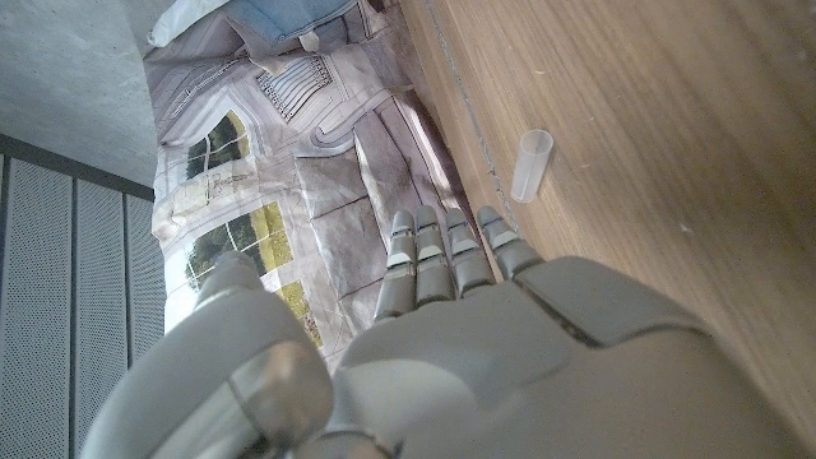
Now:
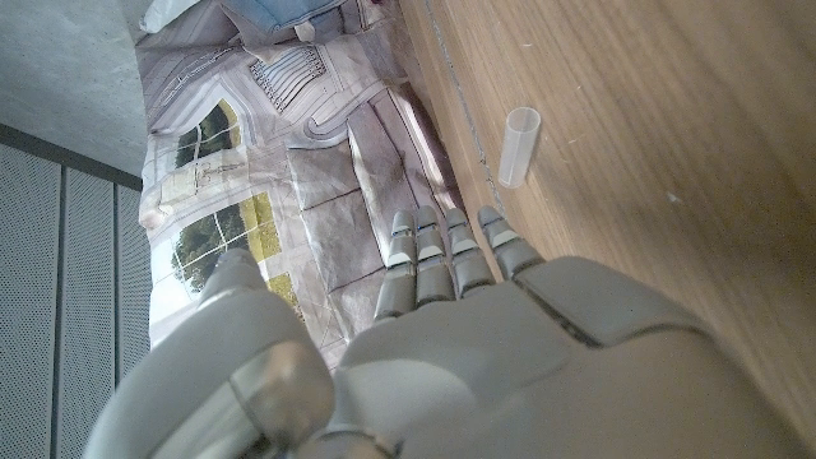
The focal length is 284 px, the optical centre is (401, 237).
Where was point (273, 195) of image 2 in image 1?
[283, 204]
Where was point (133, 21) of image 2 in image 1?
[141, 35]
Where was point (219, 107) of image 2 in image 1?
[228, 118]
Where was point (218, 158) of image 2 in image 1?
[228, 169]
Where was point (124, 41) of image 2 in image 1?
[132, 55]
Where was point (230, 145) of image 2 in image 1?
[239, 156]
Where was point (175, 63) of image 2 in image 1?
[183, 75]
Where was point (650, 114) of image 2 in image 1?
[662, 152]
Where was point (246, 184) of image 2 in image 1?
[256, 194]
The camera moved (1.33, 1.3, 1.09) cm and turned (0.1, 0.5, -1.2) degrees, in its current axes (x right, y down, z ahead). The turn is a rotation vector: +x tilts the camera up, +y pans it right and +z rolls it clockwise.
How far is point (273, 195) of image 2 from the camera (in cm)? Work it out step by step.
Match in image 1: (283, 204)
Lens distortion: small
Without the rotation = (283, 204) rotated by (-0.1, -0.5, 1.2) degrees = (281, 202)
Disparity in x = 281 − 273 = 8 px, too small to triangulate
Depth ≈ 66.9 cm
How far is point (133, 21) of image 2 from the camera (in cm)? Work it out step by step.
Match in image 1: (141, 35)
Lens distortion: small, but non-square pixels can throw off triangulation
Depth ≈ 87.0 cm
